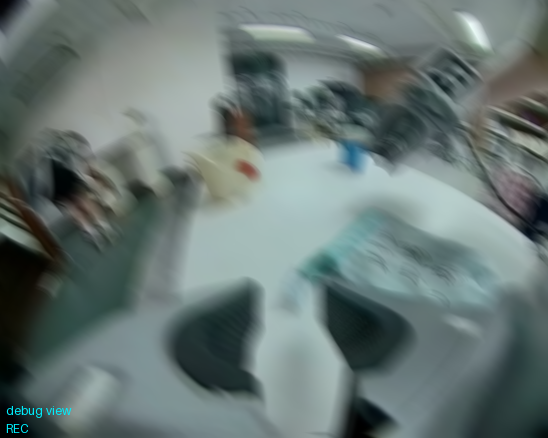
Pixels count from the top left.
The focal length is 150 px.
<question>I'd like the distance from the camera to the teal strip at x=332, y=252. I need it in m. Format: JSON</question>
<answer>{"answer_m": 0.16}</answer>
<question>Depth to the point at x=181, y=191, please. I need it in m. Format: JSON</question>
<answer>{"answer_m": 1.74}</answer>
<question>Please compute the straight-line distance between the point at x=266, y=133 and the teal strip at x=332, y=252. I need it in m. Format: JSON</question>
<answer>{"answer_m": 5.07}</answer>
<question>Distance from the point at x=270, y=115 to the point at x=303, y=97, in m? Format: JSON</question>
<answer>{"answer_m": 1.28}</answer>
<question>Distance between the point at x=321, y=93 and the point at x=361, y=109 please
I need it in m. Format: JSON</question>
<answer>{"answer_m": 1.41}</answer>
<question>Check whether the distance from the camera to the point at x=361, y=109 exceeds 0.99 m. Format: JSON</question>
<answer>{"answer": true}</answer>
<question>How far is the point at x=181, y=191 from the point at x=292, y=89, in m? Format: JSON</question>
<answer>{"answer_m": 4.46}</answer>
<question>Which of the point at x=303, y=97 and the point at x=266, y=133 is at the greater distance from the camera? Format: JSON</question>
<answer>{"answer": "point at x=266, y=133"}</answer>
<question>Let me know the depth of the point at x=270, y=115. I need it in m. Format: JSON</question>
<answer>{"answer_m": 4.21}</answer>
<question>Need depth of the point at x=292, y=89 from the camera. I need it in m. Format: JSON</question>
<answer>{"answer_m": 3.70}</answer>
